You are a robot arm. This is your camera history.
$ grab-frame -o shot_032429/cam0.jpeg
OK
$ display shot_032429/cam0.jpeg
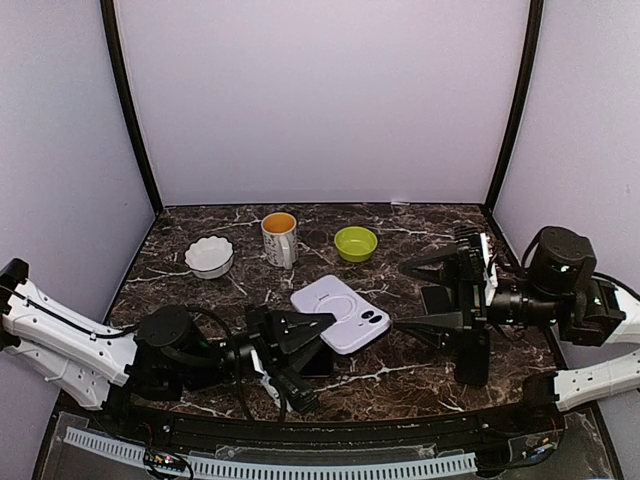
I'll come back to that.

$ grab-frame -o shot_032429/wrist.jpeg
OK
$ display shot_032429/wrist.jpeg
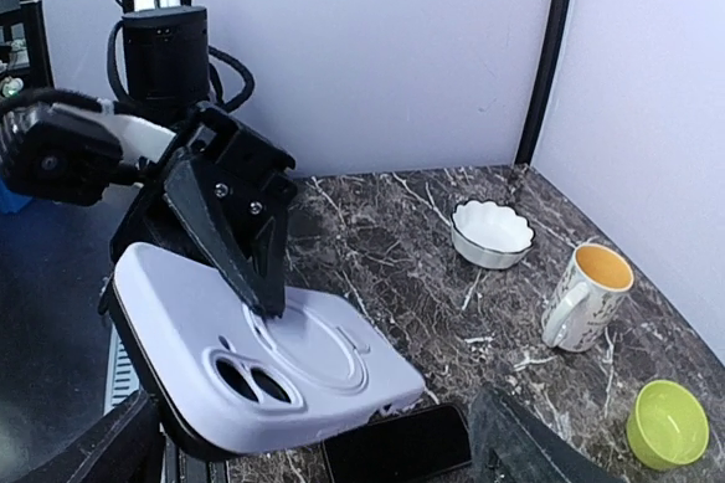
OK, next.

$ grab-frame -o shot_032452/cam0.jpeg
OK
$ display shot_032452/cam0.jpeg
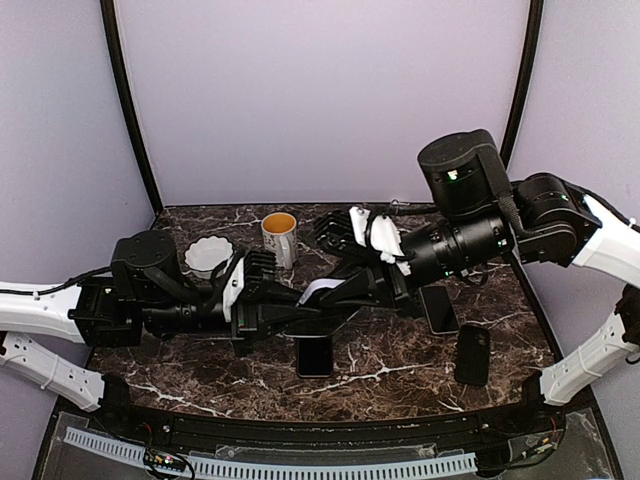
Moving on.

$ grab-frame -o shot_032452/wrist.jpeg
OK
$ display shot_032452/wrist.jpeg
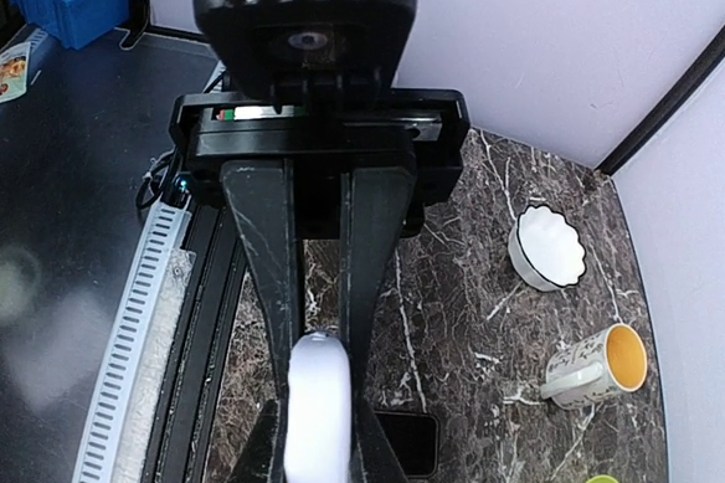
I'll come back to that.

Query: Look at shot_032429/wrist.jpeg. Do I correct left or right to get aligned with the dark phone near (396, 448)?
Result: Right for the dark phone near (396, 448).
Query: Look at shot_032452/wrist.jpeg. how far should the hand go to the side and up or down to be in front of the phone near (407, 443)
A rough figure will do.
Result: Adjust 10 cm right and 32 cm down.
